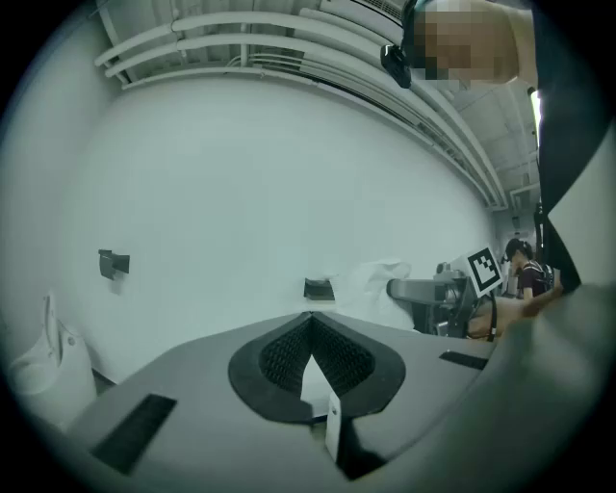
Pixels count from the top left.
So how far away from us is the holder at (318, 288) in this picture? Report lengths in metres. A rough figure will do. approx. 0.73 metres
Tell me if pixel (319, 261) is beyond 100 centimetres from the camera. no
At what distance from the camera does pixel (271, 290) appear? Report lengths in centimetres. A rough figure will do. approx. 68 centimetres
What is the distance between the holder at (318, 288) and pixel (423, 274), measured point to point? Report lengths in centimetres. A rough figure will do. approx. 89 centimetres
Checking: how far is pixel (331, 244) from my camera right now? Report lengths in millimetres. approx. 778 millimetres
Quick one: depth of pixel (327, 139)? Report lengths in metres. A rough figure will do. approx. 0.83 metres
